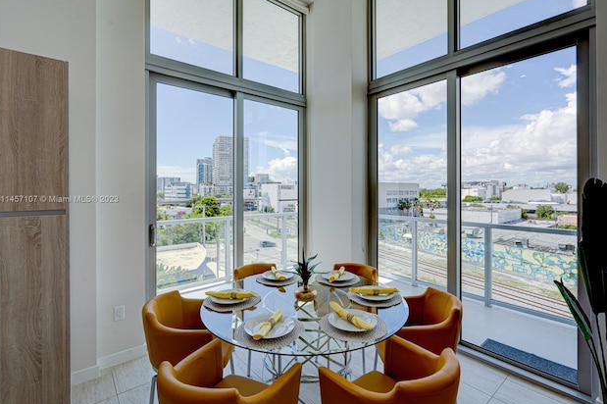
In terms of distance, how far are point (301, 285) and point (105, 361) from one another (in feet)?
6.11

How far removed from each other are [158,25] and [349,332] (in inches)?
129

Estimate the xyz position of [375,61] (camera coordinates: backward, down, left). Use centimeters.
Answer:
(-359, -175, -89)

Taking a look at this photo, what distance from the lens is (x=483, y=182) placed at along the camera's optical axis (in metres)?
2.64

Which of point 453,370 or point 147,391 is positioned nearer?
point 453,370

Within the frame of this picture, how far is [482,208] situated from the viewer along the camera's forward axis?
2.66 metres

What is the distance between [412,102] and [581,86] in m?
1.41

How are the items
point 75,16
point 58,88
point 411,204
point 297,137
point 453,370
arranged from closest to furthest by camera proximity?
point 453,370 → point 58,88 → point 75,16 → point 411,204 → point 297,137

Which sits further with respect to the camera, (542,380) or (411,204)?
(411,204)

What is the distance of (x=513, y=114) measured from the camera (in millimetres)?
2460

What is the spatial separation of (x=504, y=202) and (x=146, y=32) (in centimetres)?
365

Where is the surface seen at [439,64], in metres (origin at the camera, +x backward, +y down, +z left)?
(-2.87, -1.37, -1.36)

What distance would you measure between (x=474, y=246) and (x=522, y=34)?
184 centimetres

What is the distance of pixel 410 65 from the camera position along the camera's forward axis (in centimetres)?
319

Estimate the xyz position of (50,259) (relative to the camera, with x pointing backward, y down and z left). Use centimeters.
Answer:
(-193, 38, 166)

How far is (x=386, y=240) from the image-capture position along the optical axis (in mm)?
3513

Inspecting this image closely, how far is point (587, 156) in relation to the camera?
2.07 meters

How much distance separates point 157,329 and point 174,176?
1.74 meters

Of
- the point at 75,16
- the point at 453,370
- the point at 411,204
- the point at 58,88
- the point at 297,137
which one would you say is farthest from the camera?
the point at 297,137

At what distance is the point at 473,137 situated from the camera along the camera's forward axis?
2720 mm

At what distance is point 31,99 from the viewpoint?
1862 millimetres

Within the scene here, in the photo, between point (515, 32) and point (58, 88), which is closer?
point (58, 88)

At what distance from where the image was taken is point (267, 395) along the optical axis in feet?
3.93
